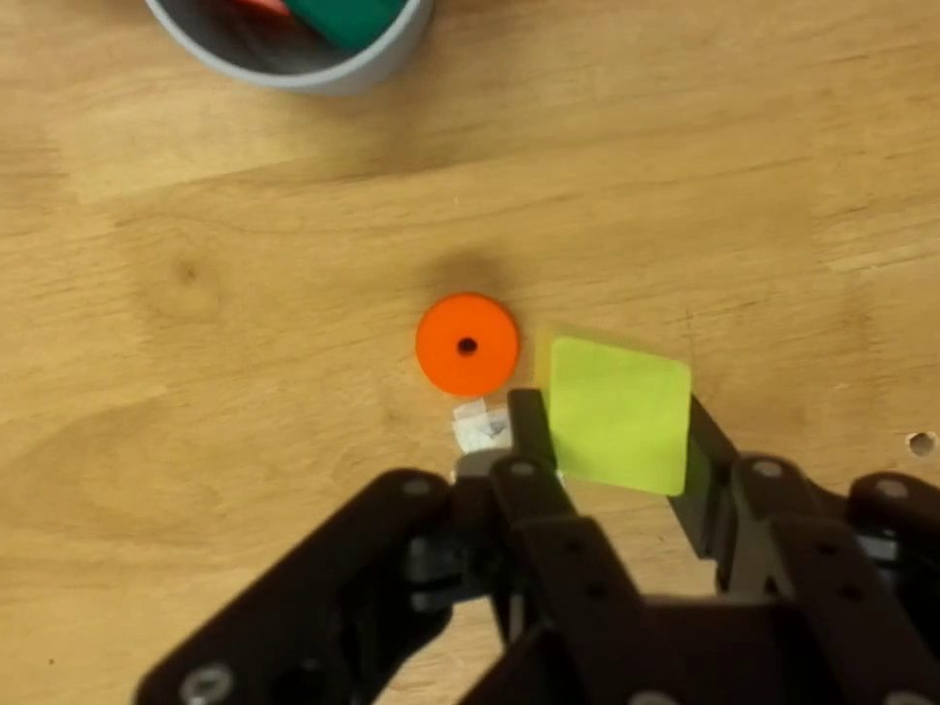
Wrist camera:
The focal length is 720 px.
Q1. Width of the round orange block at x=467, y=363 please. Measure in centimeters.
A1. Just about 3.8 centimetres.

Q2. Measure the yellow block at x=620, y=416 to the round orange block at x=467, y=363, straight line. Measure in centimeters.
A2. It comes to 12.0 centimetres.

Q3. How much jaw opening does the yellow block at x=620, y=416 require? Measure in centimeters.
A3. It's about 3.0 centimetres across.

